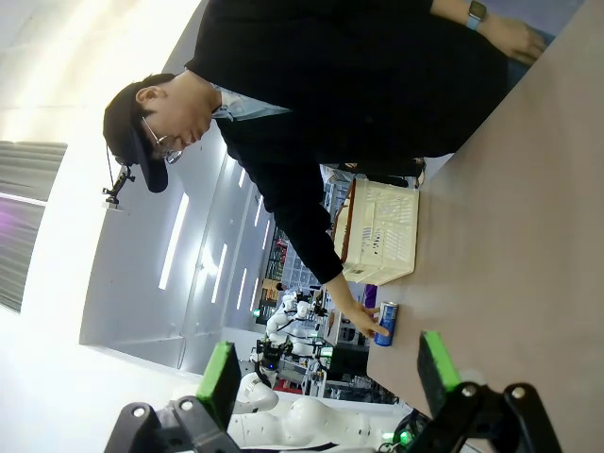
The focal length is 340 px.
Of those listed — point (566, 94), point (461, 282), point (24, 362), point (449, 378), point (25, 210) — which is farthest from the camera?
point (25, 210)

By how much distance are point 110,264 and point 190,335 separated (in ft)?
6.497

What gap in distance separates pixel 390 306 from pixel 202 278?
336.6 cm

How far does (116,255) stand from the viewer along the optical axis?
7.121 feet

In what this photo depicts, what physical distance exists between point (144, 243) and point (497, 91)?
2.630m

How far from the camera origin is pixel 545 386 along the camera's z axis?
0.296 m

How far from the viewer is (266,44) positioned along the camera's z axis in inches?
20.83

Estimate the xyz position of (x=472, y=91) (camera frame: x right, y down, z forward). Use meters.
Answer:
(0.321, -0.280, 0.574)

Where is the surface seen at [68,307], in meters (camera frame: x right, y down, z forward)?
(-1.531, 0.462, 1.802)

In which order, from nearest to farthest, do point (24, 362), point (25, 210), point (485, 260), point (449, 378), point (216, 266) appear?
1. point (449, 378)
2. point (485, 260)
3. point (24, 362)
4. point (25, 210)
5. point (216, 266)

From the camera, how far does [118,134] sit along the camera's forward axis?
0.595m

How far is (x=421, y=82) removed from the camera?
0.568 m

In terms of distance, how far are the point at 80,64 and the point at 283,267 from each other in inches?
158.56

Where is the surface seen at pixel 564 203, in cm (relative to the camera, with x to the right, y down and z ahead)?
(30.7, -3.8, 32.7)

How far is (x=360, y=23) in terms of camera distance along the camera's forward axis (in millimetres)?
504

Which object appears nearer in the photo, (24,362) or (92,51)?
(24,362)

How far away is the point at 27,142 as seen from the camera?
2134 mm

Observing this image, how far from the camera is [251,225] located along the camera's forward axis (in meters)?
5.432

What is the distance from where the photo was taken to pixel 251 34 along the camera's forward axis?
0.521 meters

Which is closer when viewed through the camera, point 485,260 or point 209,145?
point 485,260

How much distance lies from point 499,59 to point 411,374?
710 mm

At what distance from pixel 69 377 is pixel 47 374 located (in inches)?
8.03

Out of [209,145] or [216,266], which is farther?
[216,266]
